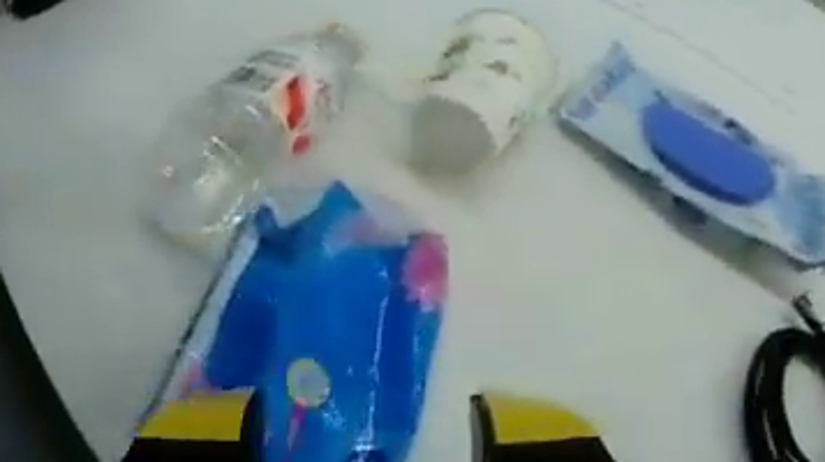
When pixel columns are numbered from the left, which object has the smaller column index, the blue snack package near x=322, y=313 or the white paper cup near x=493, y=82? the blue snack package
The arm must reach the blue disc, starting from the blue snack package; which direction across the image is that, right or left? right
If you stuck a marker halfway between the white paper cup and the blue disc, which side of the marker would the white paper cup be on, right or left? left
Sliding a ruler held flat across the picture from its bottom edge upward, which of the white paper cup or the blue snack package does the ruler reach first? the blue snack package
